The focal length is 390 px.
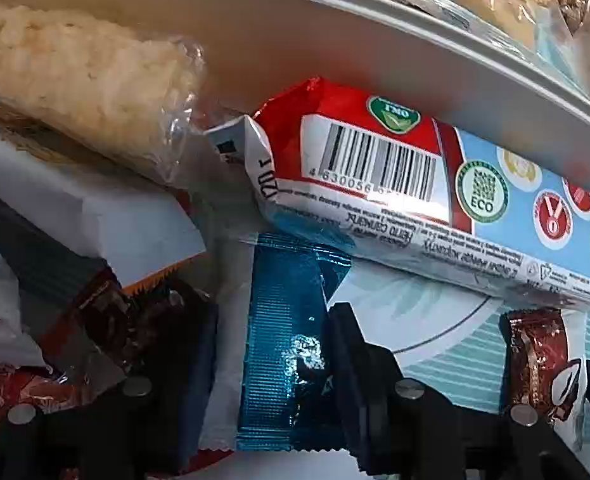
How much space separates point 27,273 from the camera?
130 millimetres

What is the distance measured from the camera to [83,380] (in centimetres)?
11.4

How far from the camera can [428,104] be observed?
12.7cm

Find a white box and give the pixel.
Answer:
(78, 192)

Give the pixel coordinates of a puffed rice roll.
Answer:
(66,71)

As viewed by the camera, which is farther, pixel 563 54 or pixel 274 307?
pixel 563 54

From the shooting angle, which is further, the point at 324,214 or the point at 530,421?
the point at 324,214

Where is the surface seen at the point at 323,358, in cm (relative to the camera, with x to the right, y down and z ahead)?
(0.8, 3.3, 10.6)

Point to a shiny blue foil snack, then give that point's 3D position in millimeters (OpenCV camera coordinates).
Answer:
(284,345), at (-3, 29, 107)

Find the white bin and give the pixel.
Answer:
(333, 27)

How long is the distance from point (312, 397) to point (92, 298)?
0.081 metres

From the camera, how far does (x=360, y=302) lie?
0.149 m

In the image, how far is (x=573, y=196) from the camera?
138 millimetres

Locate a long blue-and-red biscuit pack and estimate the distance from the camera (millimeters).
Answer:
[447,192], 123 millimeters

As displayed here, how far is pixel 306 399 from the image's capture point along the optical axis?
100 millimetres

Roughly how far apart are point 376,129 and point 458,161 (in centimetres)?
3.3

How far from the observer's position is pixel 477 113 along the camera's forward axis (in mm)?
124

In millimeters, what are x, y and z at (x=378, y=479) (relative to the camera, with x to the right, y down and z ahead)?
(37, 102, 141)

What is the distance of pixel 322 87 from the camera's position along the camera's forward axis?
0.402ft

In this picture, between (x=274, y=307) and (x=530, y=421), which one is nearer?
(x=530, y=421)

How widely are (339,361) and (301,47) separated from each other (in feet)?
0.312

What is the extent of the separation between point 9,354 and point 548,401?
21.6cm
